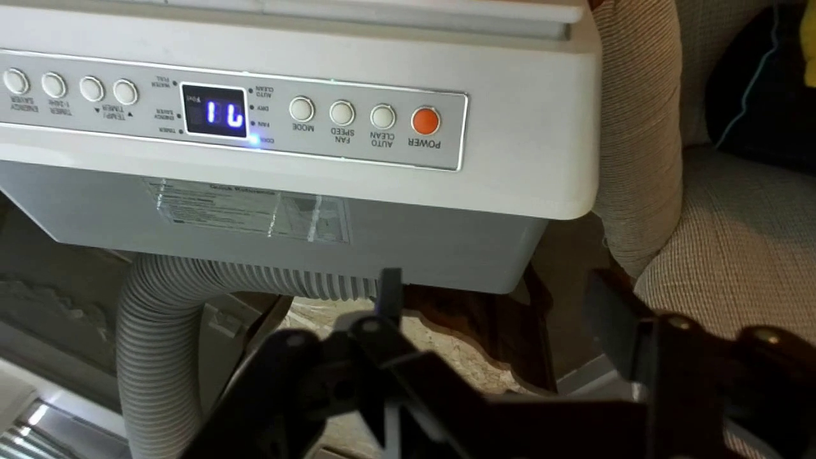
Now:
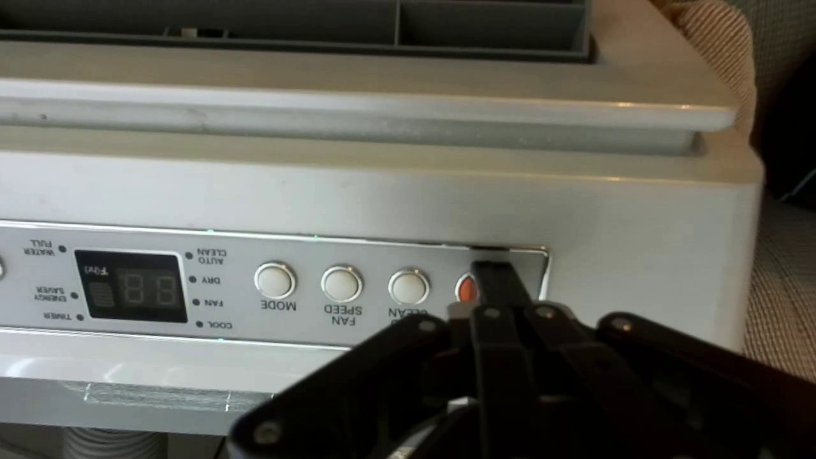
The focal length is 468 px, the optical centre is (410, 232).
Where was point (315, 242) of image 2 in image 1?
[327, 84]
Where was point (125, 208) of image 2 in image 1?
[214, 57]
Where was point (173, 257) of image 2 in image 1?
[241, 92]
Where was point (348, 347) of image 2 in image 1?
[344, 158]
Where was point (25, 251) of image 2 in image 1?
[152, 84]
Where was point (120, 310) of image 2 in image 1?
[206, 127]
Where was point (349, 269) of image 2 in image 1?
[347, 103]
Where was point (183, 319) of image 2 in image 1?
[244, 135]
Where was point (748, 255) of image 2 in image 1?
[592, 104]
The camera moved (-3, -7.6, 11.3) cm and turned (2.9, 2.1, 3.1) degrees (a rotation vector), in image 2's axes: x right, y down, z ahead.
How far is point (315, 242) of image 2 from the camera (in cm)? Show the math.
In image 1: (327, 84)
Lens distortion: small
Corrected for the turn = (327, 84) rotated by (-2.9, -2.1, -3.1) degrees = (303, 114)
Shift in y = 114 - 242 = -128 px
Pixels from centre = 114 - 232 = -118 px
Depth = (focal length * move down - pixels from centre * move ahead) / shift = (468 * (-7.6) - (-118) * 11.3) / (-128) = (-3556.8 - (-1333.4)) / (-128) = -2223.4 / (-128) = 17.4 cm
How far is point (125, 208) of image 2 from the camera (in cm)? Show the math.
In image 1: (214, 57)
Lens distortion: small
Corrected for the turn = (214, 57) rotated by (-2.9, -2.1, -3.1) degrees = (188, 92)
Shift in y = 92 - 208 = -116 px
Pixels from centre = 92 - 232 = -140 px
Depth = (focal length * move down - pixels from centre * move ahead) / shift = (468 * (-7.6) - (-140) * 11.3) / (-116) = (-3556.8 - (-1582)) / (-116) = -1974.8 / (-116) = 17.0 cm
